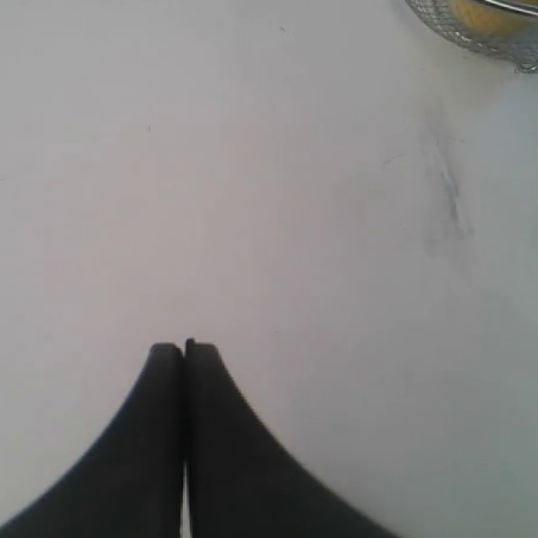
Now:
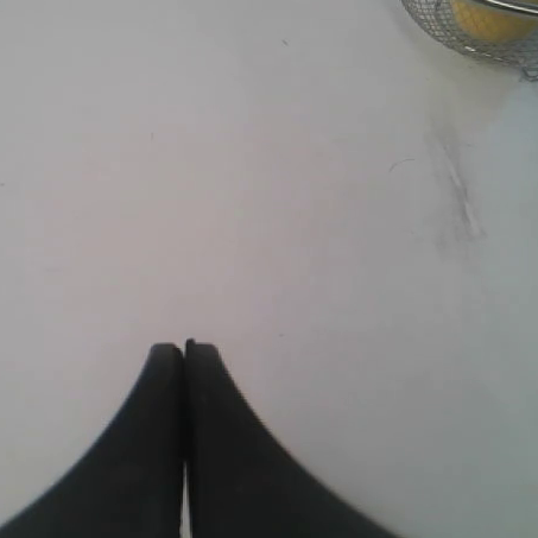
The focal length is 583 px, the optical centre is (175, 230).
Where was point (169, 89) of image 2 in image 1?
[166, 80]
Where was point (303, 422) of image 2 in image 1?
[294, 417]
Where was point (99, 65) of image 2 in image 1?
[96, 54]
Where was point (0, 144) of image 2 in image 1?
[0, 137]
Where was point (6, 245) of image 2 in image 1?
[8, 241]
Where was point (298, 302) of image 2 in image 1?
[292, 299]
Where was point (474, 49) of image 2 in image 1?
[470, 40]
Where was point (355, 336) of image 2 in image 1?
[346, 334]
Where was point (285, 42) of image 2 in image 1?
[283, 30]
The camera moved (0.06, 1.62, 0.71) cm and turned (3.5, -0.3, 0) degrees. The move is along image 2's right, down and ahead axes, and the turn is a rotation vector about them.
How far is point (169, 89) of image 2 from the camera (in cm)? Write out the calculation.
In image 1: (166, 80)
Lens distortion: small
Without the rotation = (166, 80) rotated by (-3.5, 0.3, 0) degrees = (169, 117)
Disparity in y = 117 - 89 = 28 px
Pixels from centre = 117 - 230 = -113 px
Depth = (focal length · move down - pixels from centre · move ahead) / disparity = (583 · 1.62 - (-113) · 0.71) / 28 = (944.46 - (-80.23)) / 28 = 1024.69 / 28 = 36.6 cm
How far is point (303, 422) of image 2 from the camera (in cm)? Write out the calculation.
In image 1: (294, 417)
Lens distortion: small
Without the rotation = (294, 417) rotated by (-3.5, 0.3, 0) degrees = (300, 457)
Disparity in y = 457 - 422 = 35 px
Pixels from centre = 457 - 230 = 227 px
Depth = (focal length · move down - pixels from centre · move ahead) / disparity = (583 · 1.62 - 227 · 0.71) / 35 = (944.46 - 161.17) / 35 = 783.29 / 35 = 22.4 cm
